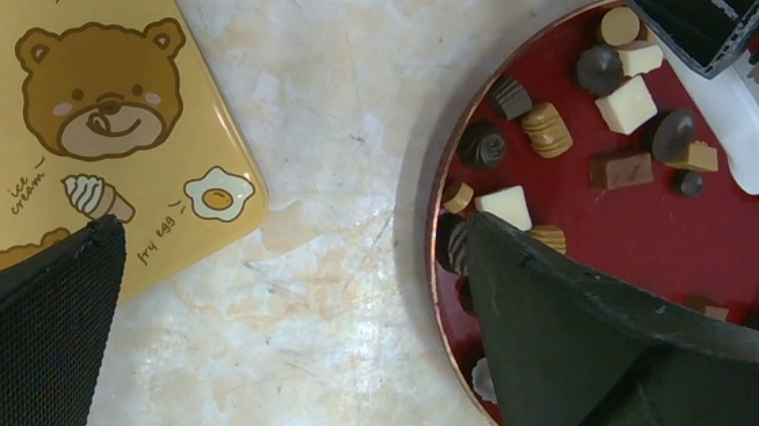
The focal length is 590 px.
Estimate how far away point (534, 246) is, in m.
0.12
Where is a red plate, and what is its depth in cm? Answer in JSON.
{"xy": [660, 250], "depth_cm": 38.7}
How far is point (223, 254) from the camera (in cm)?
33.0
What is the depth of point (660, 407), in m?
0.07
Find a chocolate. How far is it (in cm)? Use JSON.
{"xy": [627, 105], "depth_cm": 35.5}
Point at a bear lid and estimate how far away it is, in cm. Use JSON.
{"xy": [22, 111], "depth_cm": 29.1}
